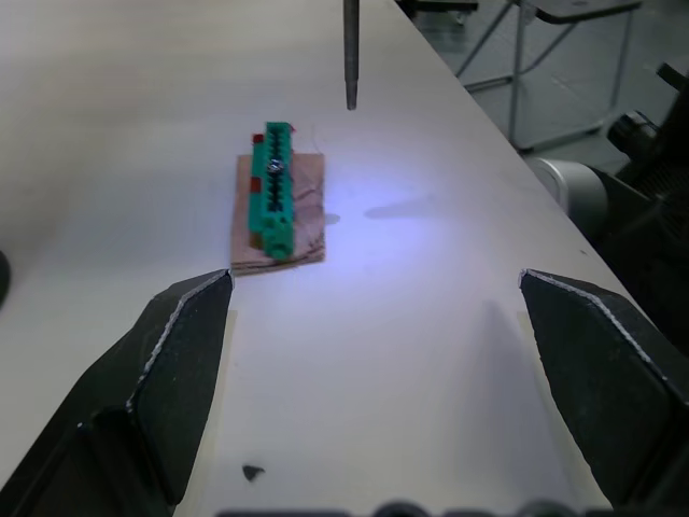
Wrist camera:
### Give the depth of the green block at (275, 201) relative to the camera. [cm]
11.4 centimetres, roughly.

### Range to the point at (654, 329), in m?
I'd say 0.066 metres.

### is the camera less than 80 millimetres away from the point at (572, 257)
Nope

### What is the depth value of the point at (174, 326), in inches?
Close to 3.0 inches.

